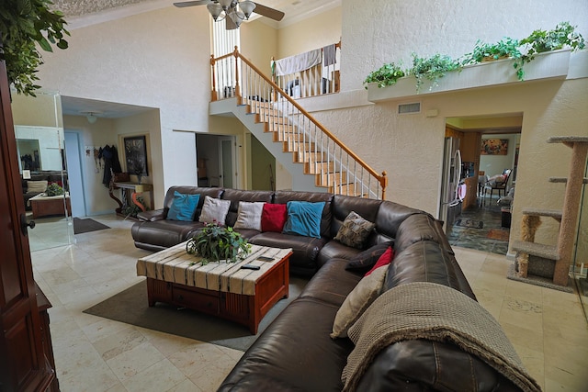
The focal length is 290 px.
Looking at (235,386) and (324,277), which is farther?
(324,277)

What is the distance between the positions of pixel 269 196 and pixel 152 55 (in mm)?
3642

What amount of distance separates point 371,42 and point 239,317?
473 cm

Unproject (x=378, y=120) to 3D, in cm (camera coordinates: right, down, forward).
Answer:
(142, -127, 486)

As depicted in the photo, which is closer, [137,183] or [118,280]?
[118,280]

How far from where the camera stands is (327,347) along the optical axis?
4.64 ft

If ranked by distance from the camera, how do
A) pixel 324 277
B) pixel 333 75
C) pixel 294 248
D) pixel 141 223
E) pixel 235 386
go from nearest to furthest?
pixel 235 386 → pixel 324 277 → pixel 294 248 → pixel 141 223 → pixel 333 75

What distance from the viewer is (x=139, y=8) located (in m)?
4.83

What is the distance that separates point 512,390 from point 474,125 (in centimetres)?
640

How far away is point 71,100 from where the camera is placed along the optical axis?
4.66 m

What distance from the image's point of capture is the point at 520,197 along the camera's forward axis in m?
3.81

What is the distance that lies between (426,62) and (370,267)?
307cm

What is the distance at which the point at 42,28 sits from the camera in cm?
116

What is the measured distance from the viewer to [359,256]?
2.49 meters

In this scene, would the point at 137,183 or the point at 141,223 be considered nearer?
the point at 141,223

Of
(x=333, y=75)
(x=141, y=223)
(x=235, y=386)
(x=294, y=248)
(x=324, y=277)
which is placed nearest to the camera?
(x=235, y=386)

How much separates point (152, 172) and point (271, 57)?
4385mm

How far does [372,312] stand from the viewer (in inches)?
46.2

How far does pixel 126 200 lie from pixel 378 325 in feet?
23.4

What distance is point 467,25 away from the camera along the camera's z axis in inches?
160

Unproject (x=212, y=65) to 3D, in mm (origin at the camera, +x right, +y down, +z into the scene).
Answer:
(-1764, -2830, 6238)

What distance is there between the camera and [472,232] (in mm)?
5266

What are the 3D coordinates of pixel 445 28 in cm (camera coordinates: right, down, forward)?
(222, -246, 423)
